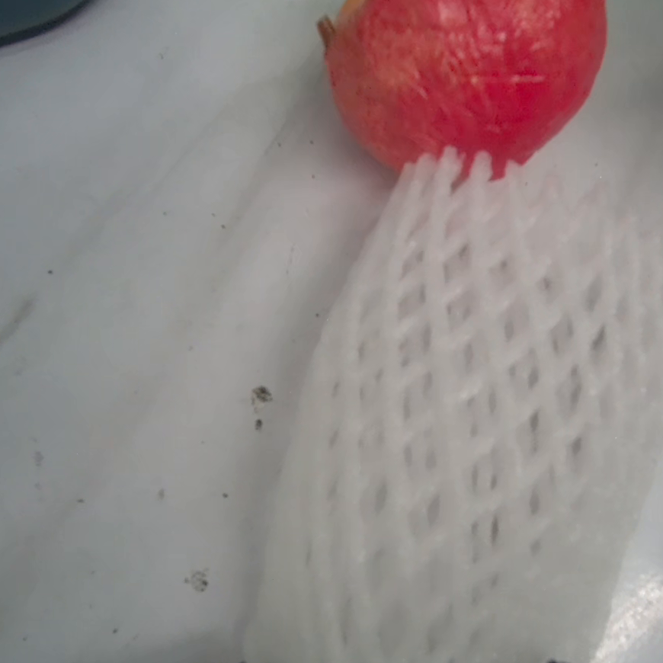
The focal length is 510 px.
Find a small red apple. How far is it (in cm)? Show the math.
Pixel: (464, 48)
Opposite edges: (328, 68), (599, 68)
Apparent span = 599 - 328 = 271 px
Actual span ≈ 5.3 cm
Depth = focal length · actual span / apparent span = 510 · 5.3 / 271 = 10.0 cm
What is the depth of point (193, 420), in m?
0.113
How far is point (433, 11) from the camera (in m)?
0.091
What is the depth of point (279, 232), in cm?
12.6
